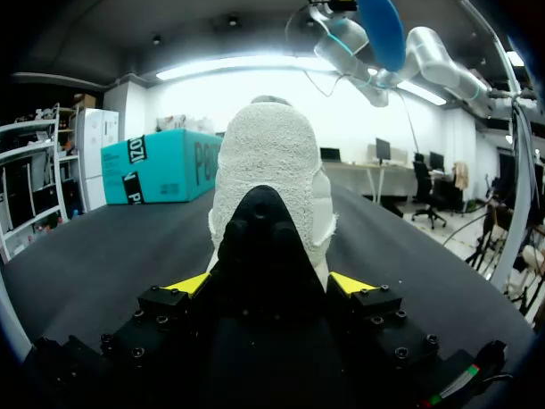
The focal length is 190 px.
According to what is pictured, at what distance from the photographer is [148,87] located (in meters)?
2.753

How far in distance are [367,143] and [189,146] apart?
349.1 cm

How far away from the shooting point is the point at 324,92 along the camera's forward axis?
9.367 ft

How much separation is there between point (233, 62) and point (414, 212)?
156.93 inches

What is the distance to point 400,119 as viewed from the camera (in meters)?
2.920

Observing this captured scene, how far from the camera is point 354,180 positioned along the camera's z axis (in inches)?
130.27

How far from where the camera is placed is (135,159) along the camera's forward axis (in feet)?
1.120

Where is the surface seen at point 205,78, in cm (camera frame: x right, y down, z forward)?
(-124.4, -238.4, 279.9)

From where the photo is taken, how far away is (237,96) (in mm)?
2898

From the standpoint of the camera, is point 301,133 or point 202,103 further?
point 202,103

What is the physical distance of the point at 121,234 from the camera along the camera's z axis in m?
0.207

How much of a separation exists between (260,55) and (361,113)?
2.047 metres

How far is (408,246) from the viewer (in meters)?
0.178

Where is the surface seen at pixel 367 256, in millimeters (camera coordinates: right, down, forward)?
(96, 52, 167)

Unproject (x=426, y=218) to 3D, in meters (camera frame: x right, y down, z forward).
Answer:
(2.536, 0.203, 2.324)

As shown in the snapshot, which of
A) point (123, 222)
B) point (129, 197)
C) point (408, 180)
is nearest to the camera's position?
point (123, 222)

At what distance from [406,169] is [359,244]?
353.1 cm

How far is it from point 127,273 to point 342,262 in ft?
0.666

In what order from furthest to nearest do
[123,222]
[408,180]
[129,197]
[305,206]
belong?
1. [408,180]
2. [129,197]
3. [123,222]
4. [305,206]

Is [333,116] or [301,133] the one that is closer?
[301,133]

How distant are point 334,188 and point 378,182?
315.8 cm

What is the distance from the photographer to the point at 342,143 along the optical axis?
3.074 metres

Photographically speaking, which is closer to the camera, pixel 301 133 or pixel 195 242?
pixel 301 133
